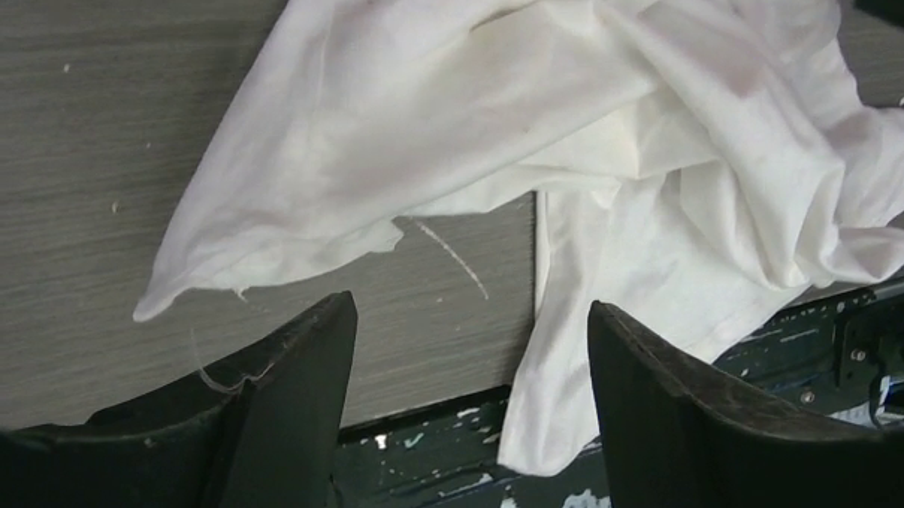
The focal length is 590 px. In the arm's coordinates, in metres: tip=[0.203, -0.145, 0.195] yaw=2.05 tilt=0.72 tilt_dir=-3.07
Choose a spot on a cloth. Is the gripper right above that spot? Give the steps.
Cloth: at (616, 48)
Spot straight below the gripper: (376, 213)
Error right in the picture ≈ 0.130 m
Error up in the picture ≈ 0.080 m
Picture right, in the arm's axes = (cos(yaw), sin(yaw)) = (cos(2.05), sin(2.05)) = (-0.461, 0.887)
Picture up, in the arm's axes = (-sin(yaw), cos(yaw)) = (-0.887, -0.461)
Move = error right × picture right + error up × picture up = 0.130 × (-0.461, 0.887) + 0.080 × (-0.887, -0.461) = (-0.131, 0.078) m
Goal = tip + move = (0.203, -0.145) + (-0.131, 0.078) = (0.072, -0.067) m
Length of the move = √((-0.131)² + 0.078²) = 0.152 m
Lined up (within 0.02 m)? 0.152 ≥ 0.02, so no
